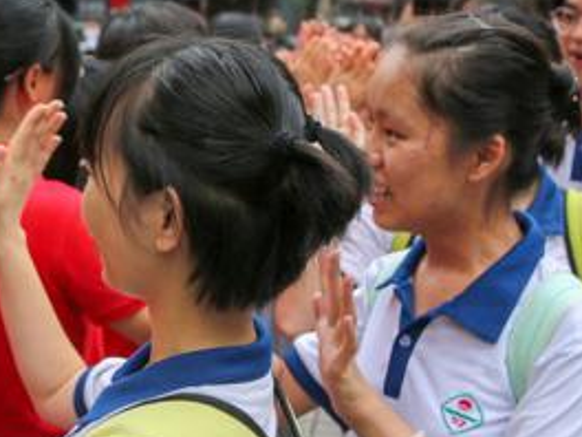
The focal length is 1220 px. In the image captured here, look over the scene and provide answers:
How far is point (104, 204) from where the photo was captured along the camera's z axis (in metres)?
1.27

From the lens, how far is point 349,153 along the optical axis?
1.35 m

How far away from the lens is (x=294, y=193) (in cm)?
124

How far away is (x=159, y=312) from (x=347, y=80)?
5.06 ft

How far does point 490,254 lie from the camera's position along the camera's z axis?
1693 millimetres

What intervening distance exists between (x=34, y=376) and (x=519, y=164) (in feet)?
2.42

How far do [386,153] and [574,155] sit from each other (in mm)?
1737

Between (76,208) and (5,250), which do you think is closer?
(5,250)

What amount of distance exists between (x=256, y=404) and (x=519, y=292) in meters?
0.51

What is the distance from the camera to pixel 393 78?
166 centimetres

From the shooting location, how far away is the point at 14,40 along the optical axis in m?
2.19

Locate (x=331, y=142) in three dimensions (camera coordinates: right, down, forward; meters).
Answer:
(0.04, -0.08, 1.35)

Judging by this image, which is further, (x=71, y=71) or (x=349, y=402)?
(x=71, y=71)

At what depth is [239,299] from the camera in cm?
125

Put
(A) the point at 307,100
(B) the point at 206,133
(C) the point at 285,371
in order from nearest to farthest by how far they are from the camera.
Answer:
(B) the point at 206,133
(C) the point at 285,371
(A) the point at 307,100

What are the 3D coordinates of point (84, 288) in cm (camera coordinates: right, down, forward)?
(-36, 12, 210)

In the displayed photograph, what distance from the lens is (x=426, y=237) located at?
5.67 ft

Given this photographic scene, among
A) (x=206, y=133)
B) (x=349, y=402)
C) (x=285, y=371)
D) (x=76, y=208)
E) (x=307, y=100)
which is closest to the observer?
(x=206, y=133)

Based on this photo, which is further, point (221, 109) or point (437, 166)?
point (437, 166)

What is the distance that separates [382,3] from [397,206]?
2730 centimetres

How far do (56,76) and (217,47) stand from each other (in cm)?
106

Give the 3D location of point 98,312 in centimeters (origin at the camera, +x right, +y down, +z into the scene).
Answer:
(-34, 17, 213)

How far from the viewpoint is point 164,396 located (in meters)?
1.19
